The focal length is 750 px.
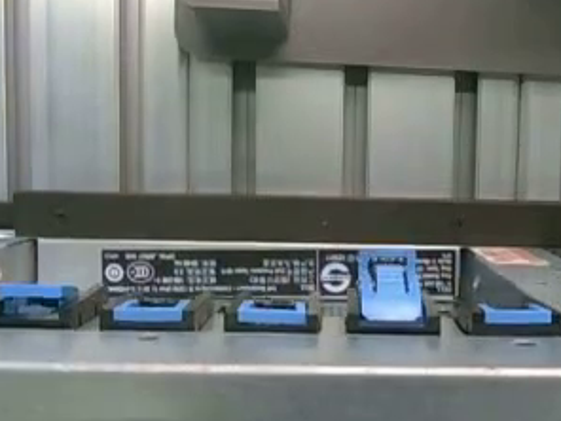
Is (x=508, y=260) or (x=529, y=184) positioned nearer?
(x=508, y=260)

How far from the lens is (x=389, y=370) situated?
0.101m

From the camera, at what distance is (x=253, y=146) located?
27.1cm

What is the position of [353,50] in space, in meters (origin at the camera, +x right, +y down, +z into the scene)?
(0.026, -0.056, 0.262)

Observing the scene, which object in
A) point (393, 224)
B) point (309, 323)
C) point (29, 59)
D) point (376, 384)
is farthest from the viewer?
point (29, 59)

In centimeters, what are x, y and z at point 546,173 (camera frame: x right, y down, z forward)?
(9.7, -1.4, 26.4)

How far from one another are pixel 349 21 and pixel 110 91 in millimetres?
88

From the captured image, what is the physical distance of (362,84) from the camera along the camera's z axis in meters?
0.268

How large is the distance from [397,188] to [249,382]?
17.6 cm

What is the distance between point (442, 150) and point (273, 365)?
180 mm

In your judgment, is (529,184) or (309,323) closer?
(309,323)

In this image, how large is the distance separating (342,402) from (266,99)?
182 mm

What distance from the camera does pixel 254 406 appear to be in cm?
10.2

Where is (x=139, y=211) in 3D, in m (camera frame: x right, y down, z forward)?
(-0.047, 0.000, 0.259)

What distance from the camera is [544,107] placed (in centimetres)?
26.4

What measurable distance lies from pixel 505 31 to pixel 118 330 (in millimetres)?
190

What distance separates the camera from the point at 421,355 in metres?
0.108

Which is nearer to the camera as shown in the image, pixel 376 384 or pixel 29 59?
pixel 376 384

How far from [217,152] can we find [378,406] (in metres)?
0.181

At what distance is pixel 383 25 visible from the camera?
10.25 inches

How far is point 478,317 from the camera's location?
12.1 cm

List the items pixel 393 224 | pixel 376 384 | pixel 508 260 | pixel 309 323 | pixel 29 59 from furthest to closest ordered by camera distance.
pixel 29 59 > pixel 393 224 > pixel 508 260 > pixel 309 323 > pixel 376 384

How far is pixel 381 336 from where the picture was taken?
11.9cm
